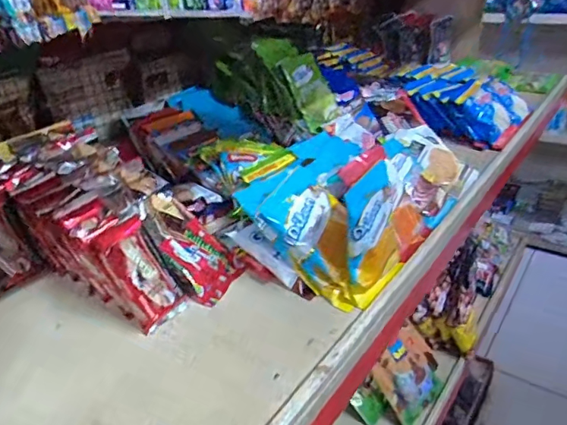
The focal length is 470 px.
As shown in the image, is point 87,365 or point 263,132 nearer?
point 87,365

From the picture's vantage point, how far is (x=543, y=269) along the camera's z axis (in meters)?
1.814

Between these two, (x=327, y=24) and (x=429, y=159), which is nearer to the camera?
(x=429, y=159)

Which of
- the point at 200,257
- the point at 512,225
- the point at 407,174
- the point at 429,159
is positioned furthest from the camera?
the point at 512,225

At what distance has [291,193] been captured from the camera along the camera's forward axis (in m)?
0.406

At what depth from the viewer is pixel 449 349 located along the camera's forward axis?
849 mm

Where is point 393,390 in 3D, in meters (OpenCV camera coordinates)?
(0.170, 0.274, 0.721)

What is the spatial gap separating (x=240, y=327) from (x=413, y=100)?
0.476 meters

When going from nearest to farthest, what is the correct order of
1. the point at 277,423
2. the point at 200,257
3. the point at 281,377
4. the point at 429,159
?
the point at 277,423 < the point at 281,377 < the point at 200,257 < the point at 429,159

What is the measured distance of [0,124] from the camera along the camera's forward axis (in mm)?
526

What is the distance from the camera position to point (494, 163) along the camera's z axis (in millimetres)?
611

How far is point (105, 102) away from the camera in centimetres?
60.2

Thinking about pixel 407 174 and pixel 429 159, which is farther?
pixel 429 159

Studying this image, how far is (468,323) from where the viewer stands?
0.791m

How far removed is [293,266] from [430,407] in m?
0.476

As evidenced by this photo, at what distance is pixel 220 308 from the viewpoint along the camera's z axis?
1.290ft

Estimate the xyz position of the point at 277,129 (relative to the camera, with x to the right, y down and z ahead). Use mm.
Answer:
(-8, -112, 631)

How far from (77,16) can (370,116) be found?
1459 millimetres

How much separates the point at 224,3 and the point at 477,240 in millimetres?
1956

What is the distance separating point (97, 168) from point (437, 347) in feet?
2.227

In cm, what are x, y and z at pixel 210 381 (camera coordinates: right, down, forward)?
(-5.1, 11.7, 32.6)

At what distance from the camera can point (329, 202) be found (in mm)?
420

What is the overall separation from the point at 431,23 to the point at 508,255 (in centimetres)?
52.7
